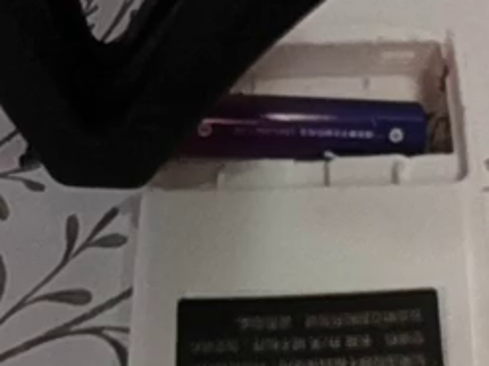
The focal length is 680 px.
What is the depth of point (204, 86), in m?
0.085
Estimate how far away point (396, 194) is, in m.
0.099
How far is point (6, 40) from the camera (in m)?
0.072
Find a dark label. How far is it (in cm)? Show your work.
Position in the image: (337, 351)
Opposite edges: (176, 359), (440, 348)
Apparent size = √((440 − 176)² + (359 − 348)²) = 264 px
Actual size ≈ 3.6 cm
Distance = focal length × actual size / apparent size = 680 × 3.6 / 264 = 9.3 cm
